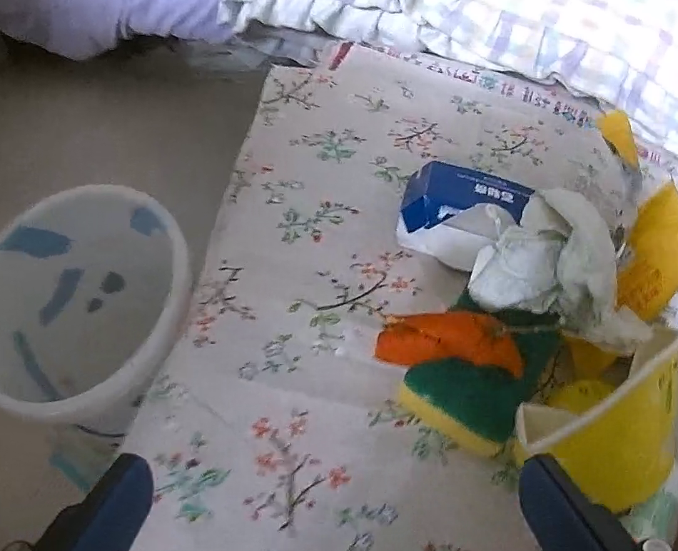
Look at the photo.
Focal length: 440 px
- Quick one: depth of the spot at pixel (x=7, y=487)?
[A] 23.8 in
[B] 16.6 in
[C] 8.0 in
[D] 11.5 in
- B
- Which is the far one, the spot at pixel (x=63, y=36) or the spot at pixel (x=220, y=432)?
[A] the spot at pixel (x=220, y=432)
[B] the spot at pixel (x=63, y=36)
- B
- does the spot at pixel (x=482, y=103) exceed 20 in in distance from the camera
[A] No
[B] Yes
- A
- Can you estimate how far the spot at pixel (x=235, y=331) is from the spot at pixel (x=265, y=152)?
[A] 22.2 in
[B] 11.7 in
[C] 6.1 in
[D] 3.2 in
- C
